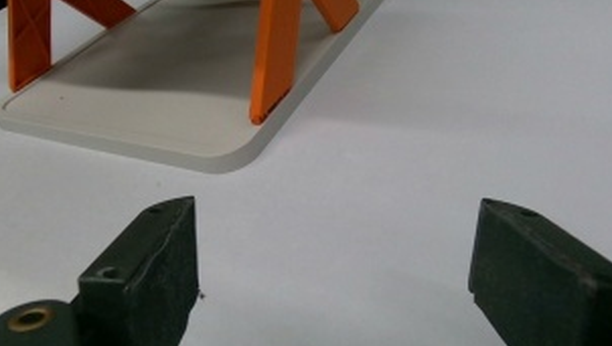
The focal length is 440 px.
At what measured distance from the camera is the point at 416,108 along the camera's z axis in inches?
9.63

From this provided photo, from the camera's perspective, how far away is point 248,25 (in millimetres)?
355

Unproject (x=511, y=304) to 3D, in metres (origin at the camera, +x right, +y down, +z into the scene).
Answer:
(0.040, 0.025, 0.085)

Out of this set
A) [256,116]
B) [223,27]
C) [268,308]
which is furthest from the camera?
[223,27]

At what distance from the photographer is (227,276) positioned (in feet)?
0.59

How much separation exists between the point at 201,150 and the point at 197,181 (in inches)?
0.65

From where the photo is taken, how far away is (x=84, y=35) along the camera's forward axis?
0.45 m

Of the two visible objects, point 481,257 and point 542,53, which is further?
point 542,53

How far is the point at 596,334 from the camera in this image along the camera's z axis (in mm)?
66

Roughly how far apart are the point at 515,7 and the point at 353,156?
184mm

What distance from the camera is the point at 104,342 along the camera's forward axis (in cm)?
6.6

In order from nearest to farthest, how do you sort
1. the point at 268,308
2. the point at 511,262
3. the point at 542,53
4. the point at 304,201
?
the point at 511,262 < the point at 268,308 < the point at 304,201 < the point at 542,53

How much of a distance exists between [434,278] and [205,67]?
0.22 m

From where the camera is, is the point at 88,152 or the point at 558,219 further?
the point at 88,152

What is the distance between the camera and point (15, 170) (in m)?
0.28

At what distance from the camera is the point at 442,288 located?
159mm

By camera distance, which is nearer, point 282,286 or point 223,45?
point 282,286

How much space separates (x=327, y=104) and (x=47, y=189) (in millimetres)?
173

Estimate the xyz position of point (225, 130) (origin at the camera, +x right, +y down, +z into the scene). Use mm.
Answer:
(-45, -23, 245)

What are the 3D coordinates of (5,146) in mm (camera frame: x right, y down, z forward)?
(-214, -19, 305)

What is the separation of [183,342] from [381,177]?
11.3cm

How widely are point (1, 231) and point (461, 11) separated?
328mm

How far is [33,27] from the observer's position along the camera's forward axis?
349 mm
